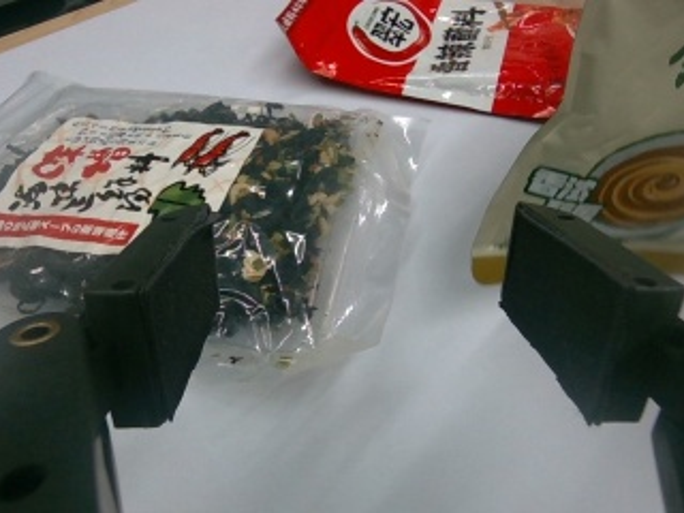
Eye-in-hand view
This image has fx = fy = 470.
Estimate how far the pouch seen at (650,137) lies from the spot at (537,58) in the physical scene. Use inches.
6.6 inches
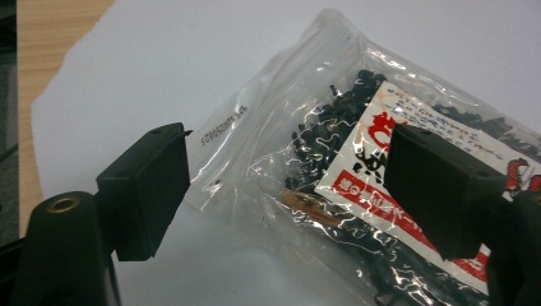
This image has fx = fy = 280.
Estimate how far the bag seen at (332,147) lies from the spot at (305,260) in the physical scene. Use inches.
2.4 inches
